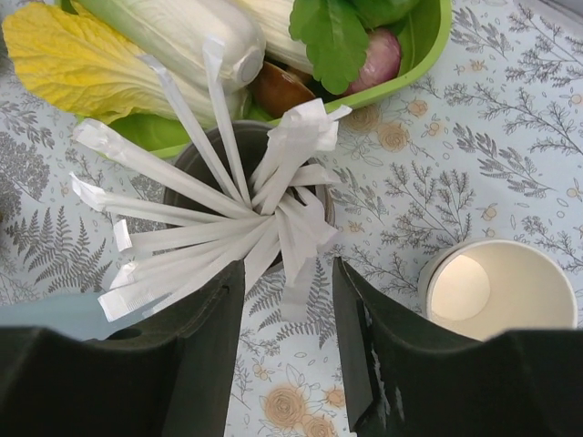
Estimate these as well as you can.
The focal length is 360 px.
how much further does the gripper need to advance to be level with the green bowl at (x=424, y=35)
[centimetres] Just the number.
24.4
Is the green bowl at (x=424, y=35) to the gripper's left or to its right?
right
